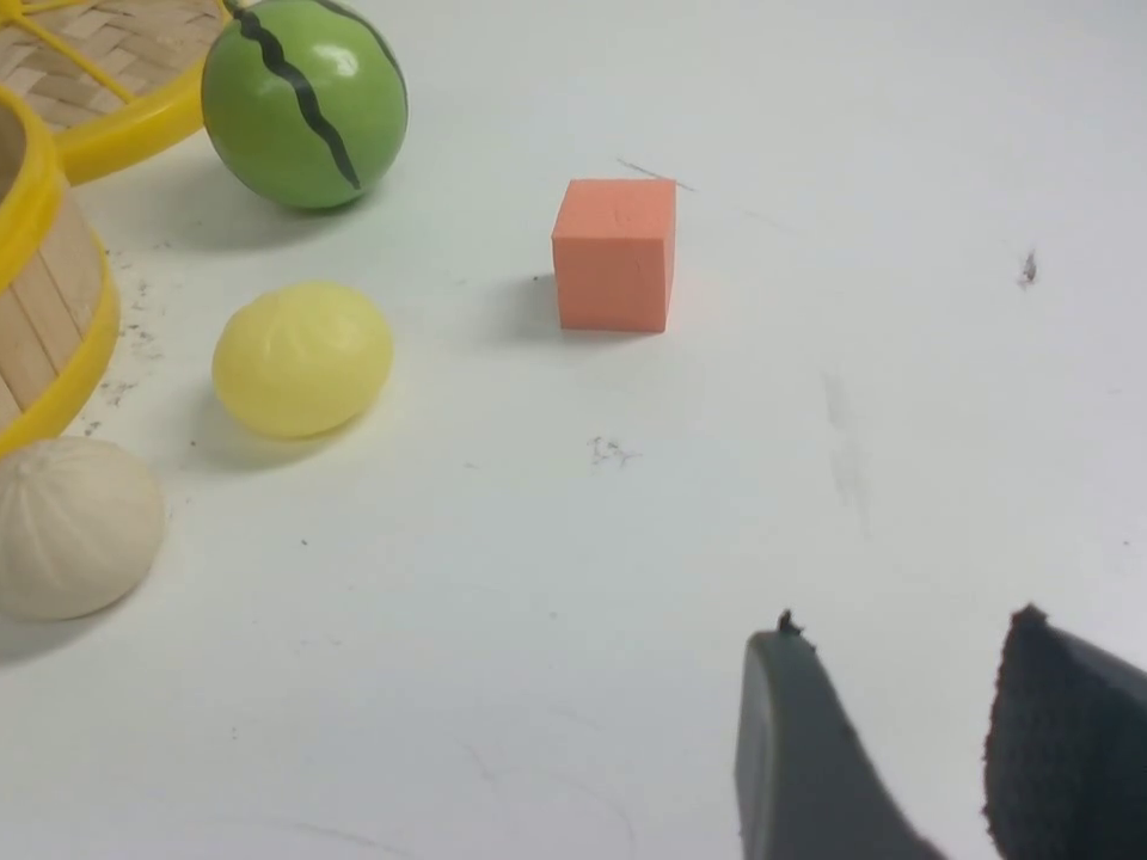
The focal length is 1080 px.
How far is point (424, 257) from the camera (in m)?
0.388
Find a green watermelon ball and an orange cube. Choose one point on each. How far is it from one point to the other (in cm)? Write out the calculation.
Green watermelon ball: pixel (306, 103), depth ≈ 36.7 cm
Orange cube: pixel (614, 228), depth ≈ 31.7 cm
Difference in the image plane ≈ 11.1 cm
Depth difference = 36.7 - 31.7 = 5.0 cm
Total distance = √(difference in the image plane² + depth difference²) = √(11.1² + 5.0²) = 12.2 cm
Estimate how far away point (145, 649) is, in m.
0.279
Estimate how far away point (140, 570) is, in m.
0.287
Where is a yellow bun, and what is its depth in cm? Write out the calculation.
Pixel: (306, 344)
Edges: (215, 389), (388, 331)
Apparent size = √((388 - 215)² + (389 - 331)²) = 182 px
Actual size ≈ 5.3 cm
Depth = focal length × actual size / apparent size = 1080 × 5.3 / 182 = 31.5 cm
